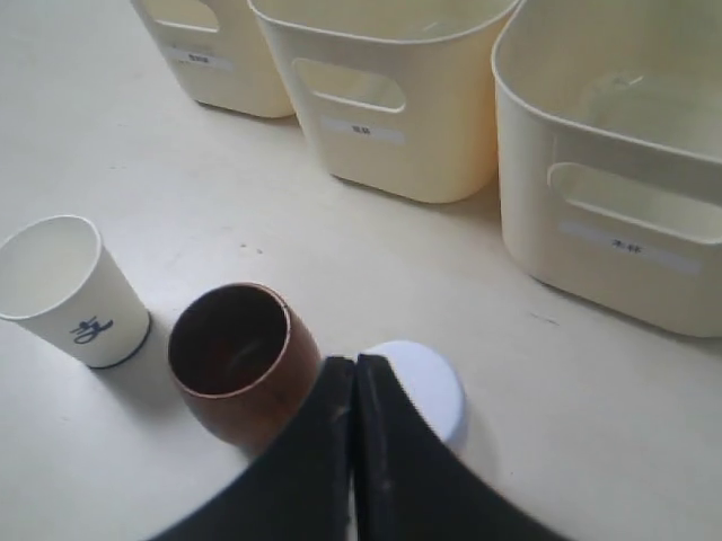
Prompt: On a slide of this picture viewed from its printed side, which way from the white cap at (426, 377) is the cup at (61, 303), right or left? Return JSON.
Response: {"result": "left"}

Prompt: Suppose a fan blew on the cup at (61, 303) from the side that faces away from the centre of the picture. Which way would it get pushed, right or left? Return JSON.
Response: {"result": "right"}

